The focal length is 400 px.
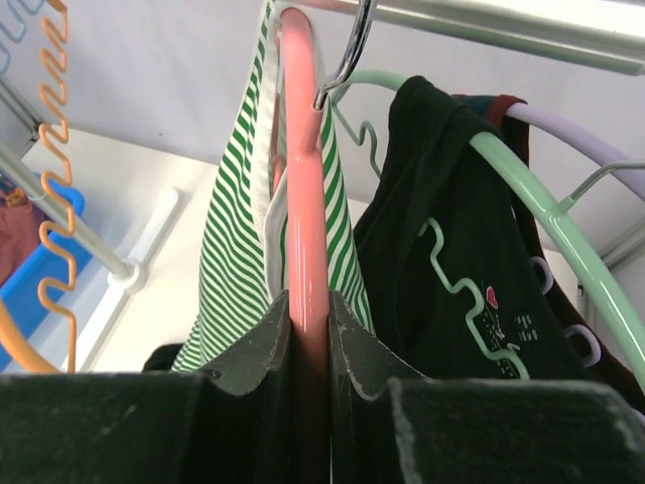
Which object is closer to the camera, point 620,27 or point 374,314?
point 620,27

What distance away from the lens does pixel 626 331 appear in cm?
14.4

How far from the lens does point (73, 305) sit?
65.6 centimetres

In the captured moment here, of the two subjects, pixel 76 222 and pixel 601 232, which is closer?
pixel 76 222

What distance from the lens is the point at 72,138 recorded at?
33.08 inches

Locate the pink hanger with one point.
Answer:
[302, 191]

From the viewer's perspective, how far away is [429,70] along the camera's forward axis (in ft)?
1.591

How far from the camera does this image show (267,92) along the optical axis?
0.181 m

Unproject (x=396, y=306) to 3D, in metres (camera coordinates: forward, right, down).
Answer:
(0.321, 0.060, 0.049)

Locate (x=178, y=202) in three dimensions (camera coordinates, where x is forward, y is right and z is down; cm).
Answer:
(74.0, -27.0, -8.1)

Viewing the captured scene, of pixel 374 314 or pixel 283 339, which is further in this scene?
pixel 374 314

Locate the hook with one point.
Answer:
[354,51]

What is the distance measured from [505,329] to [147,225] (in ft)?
2.105

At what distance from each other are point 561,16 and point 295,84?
0.266 ft

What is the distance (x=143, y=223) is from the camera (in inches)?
28.84

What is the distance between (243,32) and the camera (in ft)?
1.726

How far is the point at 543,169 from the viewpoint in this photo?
1.816 feet

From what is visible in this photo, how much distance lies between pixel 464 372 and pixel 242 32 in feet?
1.625

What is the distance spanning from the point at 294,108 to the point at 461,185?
125 mm
